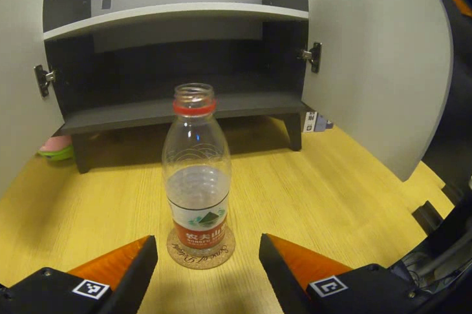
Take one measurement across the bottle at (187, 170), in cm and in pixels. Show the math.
Real span ≈ 5.3 cm
Opposite edges: (163, 173), (230, 167)
Span in pixels = √((230 - 163)² + (173 - 167)²) = 67 px
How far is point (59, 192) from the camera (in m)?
0.33
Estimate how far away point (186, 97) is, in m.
0.14
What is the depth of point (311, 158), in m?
0.41
